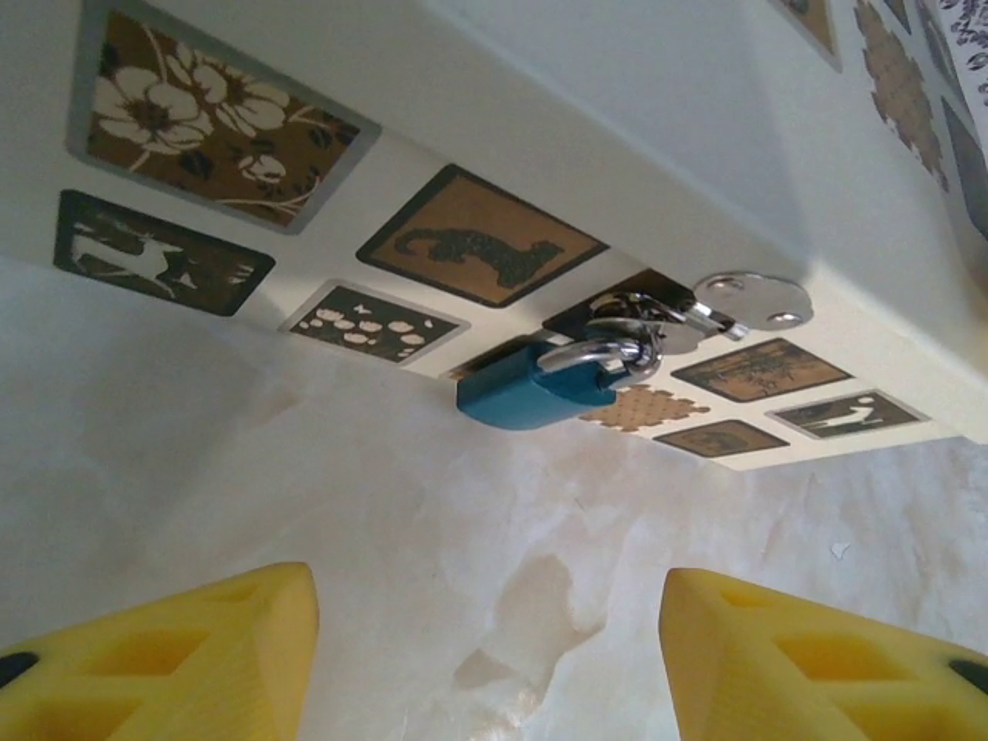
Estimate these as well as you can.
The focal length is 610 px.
Operator: Placing a thin print of this photo face up on a lightbox and looking down, which side would the round metal disc appear on: left or right?
Robot: right
Operator: If you removed whichever of the padlock or the round metal disc is further left in the image, which would remain?
Robot: the round metal disc
